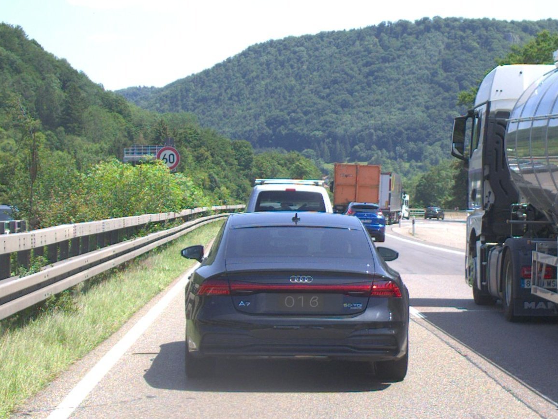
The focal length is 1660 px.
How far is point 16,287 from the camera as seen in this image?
1470 cm

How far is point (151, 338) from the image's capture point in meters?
17.5

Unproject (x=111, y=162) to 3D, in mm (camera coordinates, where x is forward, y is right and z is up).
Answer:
(41866, -4235, 1183)

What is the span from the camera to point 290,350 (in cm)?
1269

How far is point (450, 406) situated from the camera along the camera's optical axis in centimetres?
1214

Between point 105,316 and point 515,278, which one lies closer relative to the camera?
point 105,316

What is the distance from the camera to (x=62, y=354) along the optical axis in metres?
14.4

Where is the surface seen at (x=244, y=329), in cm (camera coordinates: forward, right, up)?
(1272, -26, -91)

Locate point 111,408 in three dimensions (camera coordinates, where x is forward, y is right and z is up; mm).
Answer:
(11831, -1197, -1409)

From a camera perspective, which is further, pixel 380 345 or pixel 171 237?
pixel 171 237

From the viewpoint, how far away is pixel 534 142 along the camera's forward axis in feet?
70.1

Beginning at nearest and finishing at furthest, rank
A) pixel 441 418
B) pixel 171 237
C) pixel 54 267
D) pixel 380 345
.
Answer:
pixel 441 418, pixel 380 345, pixel 54 267, pixel 171 237

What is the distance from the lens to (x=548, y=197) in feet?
73.3

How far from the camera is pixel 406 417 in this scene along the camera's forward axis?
11.6 metres

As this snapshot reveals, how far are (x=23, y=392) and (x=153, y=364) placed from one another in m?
2.92

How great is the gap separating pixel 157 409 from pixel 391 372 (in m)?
2.31

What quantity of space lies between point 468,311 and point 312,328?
10.4 m

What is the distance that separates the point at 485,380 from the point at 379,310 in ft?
5.22

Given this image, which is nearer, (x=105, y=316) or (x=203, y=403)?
(x=203, y=403)

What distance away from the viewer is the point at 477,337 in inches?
721

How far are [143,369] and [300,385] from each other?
166cm

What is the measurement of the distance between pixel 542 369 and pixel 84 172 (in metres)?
20.8

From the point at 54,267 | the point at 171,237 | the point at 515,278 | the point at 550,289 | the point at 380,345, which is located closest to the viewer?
the point at 380,345
